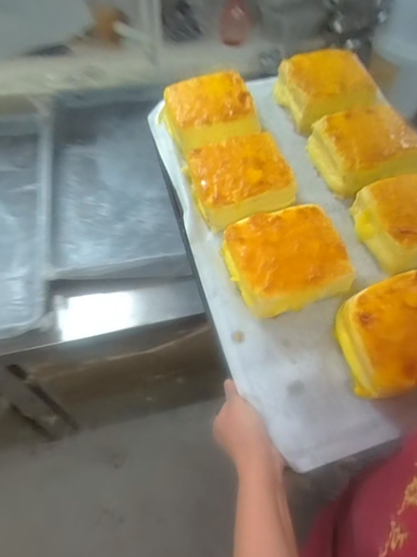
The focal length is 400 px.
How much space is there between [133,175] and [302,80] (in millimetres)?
453

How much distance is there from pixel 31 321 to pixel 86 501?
742mm

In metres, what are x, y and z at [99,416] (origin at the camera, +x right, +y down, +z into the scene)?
(-0.295, 0.376, 1.091)

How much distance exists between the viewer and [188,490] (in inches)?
43.88

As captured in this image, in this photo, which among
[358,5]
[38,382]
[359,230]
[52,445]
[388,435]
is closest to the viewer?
[388,435]

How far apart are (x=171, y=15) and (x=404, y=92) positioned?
0.612 m

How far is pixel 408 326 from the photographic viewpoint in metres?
0.411

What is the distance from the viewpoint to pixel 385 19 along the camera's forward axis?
94.2cm

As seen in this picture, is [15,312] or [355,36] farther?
[355,36]

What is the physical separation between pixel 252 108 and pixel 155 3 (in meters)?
0.595

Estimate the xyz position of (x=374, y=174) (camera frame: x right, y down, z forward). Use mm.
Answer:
(218, -136, 514)

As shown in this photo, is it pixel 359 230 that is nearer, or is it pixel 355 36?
pixel 359 230

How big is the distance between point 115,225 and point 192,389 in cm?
51.1

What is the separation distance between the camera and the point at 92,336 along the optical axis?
70.3cm

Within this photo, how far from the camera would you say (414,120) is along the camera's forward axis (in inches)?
36.64

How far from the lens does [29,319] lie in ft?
2.218

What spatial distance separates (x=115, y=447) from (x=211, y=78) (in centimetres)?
105.8

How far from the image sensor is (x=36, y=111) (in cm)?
91.2

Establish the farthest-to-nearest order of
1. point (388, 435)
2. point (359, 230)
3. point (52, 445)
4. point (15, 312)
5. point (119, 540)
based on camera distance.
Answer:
1. point (52, 445)
2. point (119, 540)
3. point (15, 312)
4. point (359, 230)
5. point (388, 435)

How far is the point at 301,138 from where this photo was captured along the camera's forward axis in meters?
0.600

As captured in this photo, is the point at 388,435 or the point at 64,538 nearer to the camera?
the point at 388,435

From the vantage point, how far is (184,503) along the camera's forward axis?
1.103 m

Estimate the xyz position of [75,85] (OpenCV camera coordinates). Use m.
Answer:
(-0.342, -0.498, 1.036)
